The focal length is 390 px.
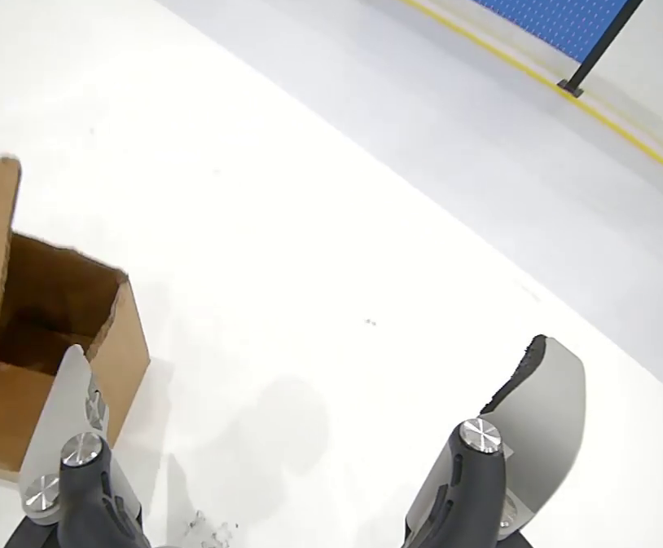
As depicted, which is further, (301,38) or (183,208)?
(301,38)

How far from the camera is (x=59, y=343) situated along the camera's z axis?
0.198 m

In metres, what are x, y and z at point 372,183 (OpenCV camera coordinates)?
(0.031, -0.078, 0.365)

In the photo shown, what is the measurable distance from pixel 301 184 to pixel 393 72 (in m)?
1.788

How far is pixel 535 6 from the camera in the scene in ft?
7.205

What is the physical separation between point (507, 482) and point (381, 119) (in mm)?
1709

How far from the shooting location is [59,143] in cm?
30.4

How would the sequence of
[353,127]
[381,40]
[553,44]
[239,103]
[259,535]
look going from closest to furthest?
[259,535]
[239,103]
[353,127]
[381,40]
[553,44]

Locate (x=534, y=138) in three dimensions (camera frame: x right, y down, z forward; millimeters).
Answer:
(893, -600, 1872)

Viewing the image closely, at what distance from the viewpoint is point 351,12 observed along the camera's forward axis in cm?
216.1

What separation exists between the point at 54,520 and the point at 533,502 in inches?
3.74

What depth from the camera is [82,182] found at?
286 mm

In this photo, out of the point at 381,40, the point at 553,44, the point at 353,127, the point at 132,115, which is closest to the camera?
the point at 132,115

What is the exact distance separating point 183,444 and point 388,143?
1.505 m

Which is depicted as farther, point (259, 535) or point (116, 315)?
point (259, 535)

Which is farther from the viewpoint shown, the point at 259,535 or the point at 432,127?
the point at 432,127

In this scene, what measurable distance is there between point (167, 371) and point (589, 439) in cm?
28.7

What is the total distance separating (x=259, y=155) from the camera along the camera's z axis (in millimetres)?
351

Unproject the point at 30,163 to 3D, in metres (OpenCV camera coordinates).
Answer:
(-0.233, -0.085, 0.286)

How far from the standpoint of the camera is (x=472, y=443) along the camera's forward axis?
0.074 meters

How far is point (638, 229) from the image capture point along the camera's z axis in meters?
1.681

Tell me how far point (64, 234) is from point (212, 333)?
0.127m

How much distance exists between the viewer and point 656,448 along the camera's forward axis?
27.6 cm
